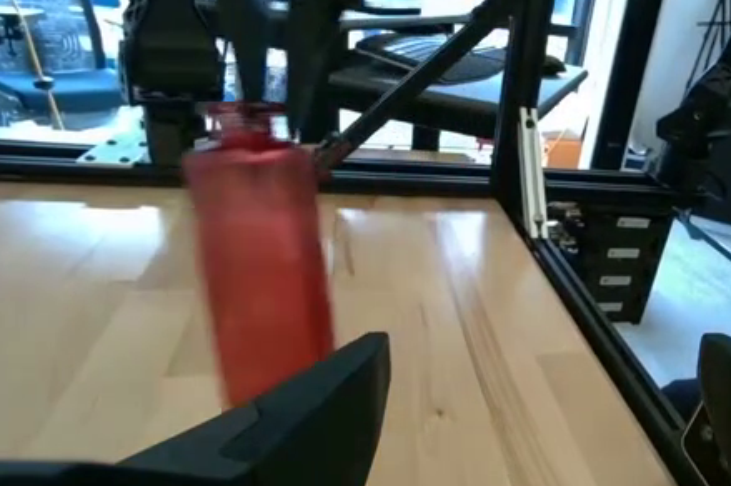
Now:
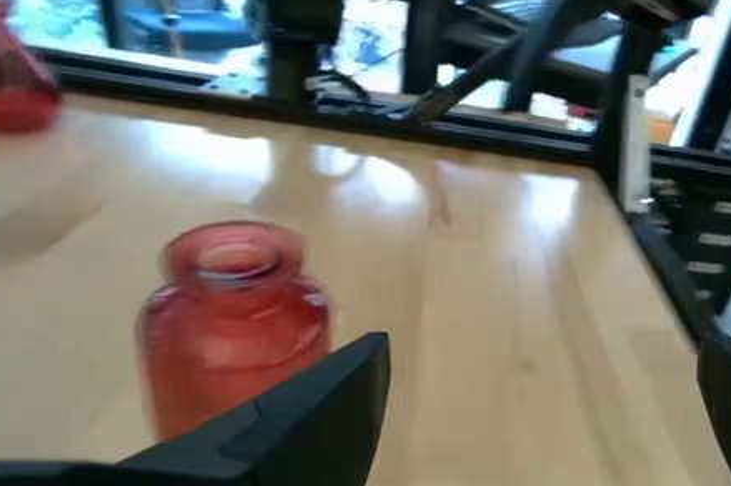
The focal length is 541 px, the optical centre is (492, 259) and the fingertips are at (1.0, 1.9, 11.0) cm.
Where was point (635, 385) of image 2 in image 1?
[548, 413]
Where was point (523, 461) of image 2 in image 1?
out of view
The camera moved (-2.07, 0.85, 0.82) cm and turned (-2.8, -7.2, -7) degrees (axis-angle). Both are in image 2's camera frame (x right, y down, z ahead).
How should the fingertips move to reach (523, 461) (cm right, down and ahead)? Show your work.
In image 1: out of view, so can't triangulate
Depth ~ 26.3 cm
Right of the camera = (x - centre x) * depth / focal length = (523 - 492) * 26.3 / 541 = 1.5 cm
Down from the camera = (y - centre y) * depth / focal length = (461 - 259) * 26.3 / 541 = 9.8 cm
From the fingertips = (right, down, depth) - fingertips = (1.5, 9.8, 26.3) - (1.0, 1.9, 11.0) = (0.5, 7.9, 15.3) cm
Between the fingers? no
